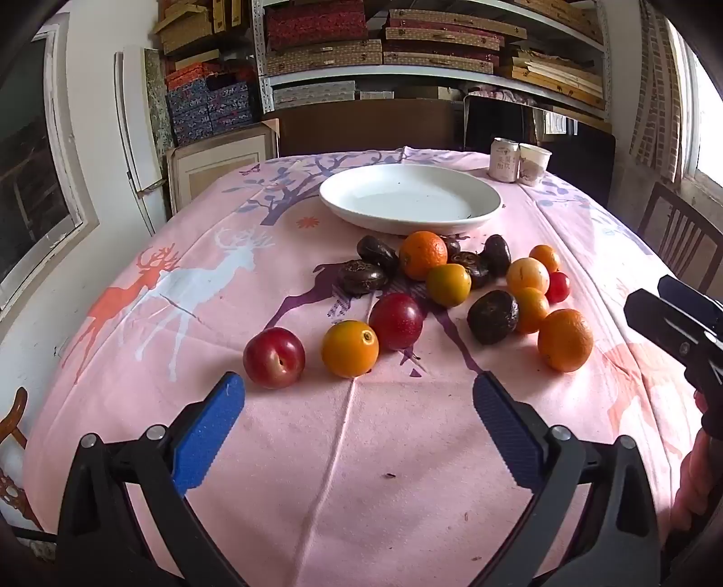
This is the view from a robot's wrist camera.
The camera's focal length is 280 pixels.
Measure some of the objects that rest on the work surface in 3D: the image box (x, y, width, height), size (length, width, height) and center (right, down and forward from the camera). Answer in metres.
- orange fruit: [321, 321, 58, 57], [0.033, 0.023, 0.032], [-0.007, 0.040, 0.173] m

